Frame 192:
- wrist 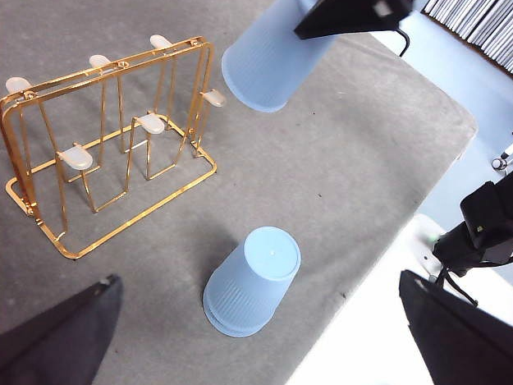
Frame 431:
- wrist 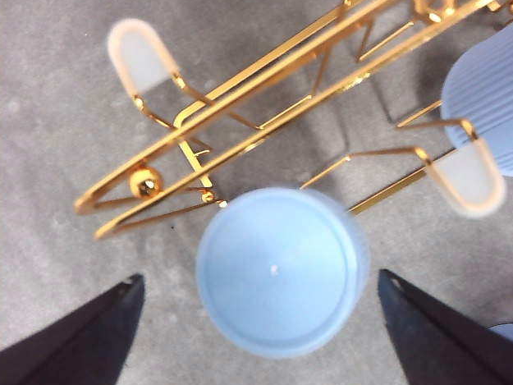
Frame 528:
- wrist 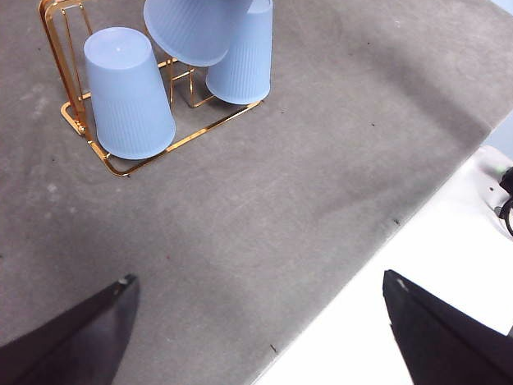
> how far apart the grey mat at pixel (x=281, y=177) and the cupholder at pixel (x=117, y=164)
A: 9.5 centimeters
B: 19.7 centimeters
B
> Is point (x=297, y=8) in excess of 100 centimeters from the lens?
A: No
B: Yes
A
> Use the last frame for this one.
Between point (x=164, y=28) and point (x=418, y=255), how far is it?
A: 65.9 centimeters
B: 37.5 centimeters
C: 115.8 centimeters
B
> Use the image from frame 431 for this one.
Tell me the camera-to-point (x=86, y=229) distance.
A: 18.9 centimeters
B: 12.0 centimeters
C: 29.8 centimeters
C
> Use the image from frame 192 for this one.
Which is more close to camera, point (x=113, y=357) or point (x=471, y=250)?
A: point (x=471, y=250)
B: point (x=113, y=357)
B
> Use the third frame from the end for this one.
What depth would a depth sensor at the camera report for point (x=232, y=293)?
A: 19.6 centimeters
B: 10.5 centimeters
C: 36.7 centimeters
C
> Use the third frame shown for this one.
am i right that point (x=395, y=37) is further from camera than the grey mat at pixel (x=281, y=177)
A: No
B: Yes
B
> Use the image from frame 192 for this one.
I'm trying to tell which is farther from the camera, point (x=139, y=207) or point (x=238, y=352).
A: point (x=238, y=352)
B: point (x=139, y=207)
B
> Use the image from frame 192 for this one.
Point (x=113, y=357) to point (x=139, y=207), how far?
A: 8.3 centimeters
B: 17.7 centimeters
B
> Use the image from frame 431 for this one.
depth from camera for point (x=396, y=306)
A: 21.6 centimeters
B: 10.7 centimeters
B
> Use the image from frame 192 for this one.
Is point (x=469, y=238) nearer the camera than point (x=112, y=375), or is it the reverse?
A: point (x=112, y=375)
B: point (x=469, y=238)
A
